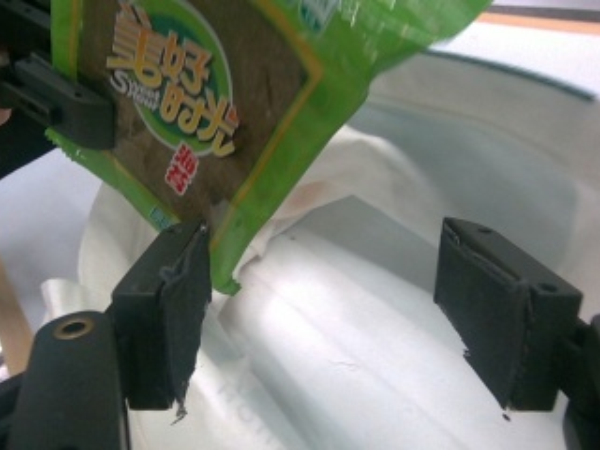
Of point (147, 55) and point (364, 29), the one in front from the camera's view is point (364, 29).
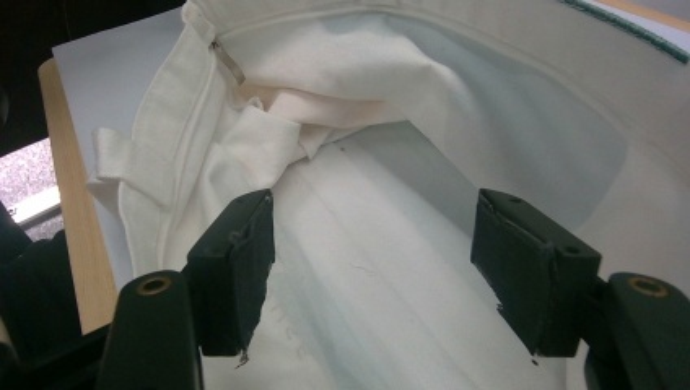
Of point (267, 225) and point (648, 98), the one in front from the camera's view is point (267, 225).
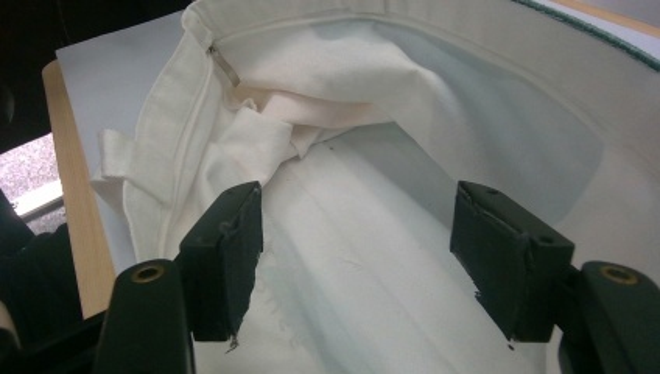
Of point (117, 217) and point (120, 89), the one in front from the camera's view is point (117, 217).
